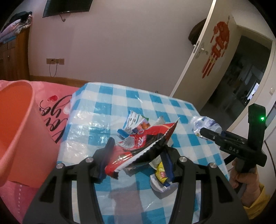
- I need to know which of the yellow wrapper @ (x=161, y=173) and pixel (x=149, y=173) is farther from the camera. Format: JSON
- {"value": "pixel (x=149, y=173)"}
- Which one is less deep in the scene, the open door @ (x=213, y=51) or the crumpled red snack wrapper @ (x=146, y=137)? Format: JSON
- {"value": "crumpled red snack wrapper"}
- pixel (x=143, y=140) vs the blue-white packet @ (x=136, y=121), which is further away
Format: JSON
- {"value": "blue-white packet @ (x=136, y=121)"}
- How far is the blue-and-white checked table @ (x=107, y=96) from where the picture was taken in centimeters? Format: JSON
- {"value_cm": 38.6}
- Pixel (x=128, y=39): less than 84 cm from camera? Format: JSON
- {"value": false}
